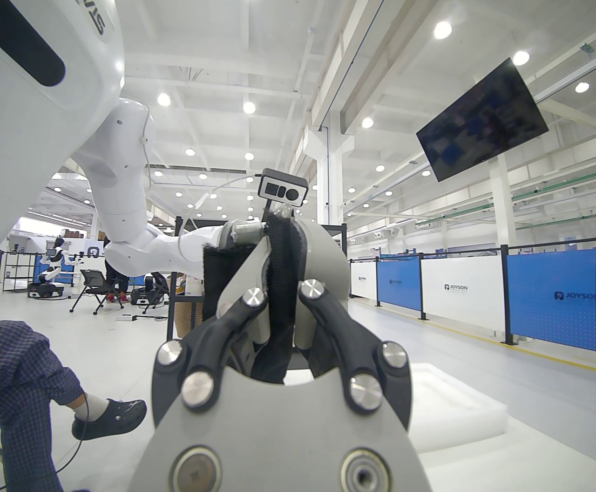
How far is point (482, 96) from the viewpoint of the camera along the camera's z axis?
2405 mm

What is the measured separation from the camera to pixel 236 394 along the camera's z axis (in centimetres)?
6.0

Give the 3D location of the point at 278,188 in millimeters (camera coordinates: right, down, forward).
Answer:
(-13, -65, 291)

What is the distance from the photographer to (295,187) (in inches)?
11.47

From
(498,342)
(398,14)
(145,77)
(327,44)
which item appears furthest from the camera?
(145,77)

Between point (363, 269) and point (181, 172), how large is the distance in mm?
5359

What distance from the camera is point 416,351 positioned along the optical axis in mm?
2212

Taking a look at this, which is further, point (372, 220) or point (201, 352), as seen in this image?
point (372, 220)

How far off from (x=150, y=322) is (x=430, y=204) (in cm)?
603.2

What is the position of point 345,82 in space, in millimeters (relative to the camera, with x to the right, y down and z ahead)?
(1032, -2756, 3810)

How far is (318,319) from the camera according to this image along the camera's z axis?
3.39 inches

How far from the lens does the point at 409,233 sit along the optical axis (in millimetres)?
5571

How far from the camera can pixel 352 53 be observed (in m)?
3.030

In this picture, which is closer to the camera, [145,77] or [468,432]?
[468,432]

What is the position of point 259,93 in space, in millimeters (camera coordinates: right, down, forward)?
(-533, -2742, 4131)

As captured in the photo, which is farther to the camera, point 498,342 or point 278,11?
point 278,11

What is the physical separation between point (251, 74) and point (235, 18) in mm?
860

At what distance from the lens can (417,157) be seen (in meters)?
4.545

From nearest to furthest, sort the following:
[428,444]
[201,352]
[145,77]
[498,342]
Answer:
[201,352] < [428,444] < [498,342] < [145,77]

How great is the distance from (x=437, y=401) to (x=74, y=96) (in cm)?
66.0

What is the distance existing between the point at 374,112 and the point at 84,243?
6.298 m

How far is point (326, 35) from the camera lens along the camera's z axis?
10.411 feet

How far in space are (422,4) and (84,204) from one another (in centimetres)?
726.0
